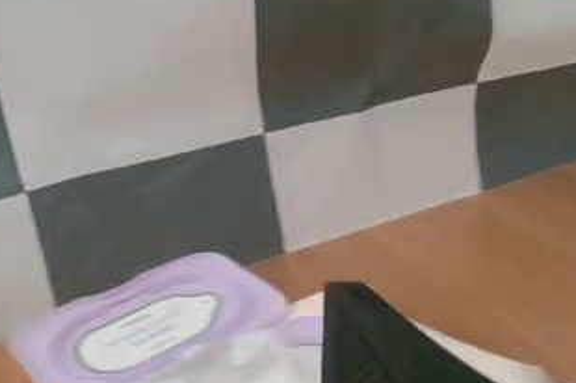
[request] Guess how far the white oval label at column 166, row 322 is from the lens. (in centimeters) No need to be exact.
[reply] It's about 31 centimeters away.
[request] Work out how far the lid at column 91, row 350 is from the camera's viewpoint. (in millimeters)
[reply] Estimated at 295 millimeters.
